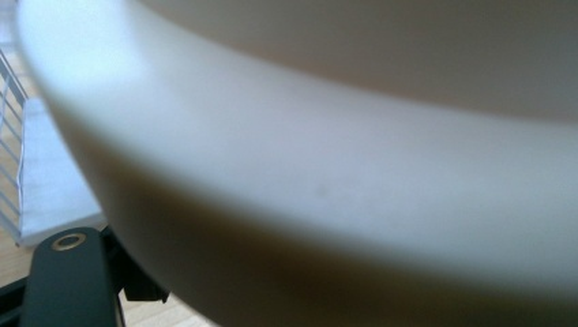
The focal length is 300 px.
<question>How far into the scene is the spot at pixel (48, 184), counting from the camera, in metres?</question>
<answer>About 0.201 metres.</answer>
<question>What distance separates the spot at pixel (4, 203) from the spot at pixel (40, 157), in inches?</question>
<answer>About 1.5 inches.</answer>
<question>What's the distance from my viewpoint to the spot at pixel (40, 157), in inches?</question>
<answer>About 8.5 inches.</answer>
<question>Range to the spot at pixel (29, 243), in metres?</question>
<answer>About 0.177 metres.</answer>
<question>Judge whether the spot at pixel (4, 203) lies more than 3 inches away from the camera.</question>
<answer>Yes.</answer>
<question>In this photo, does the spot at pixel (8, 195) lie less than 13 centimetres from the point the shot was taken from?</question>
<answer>No.</answer>
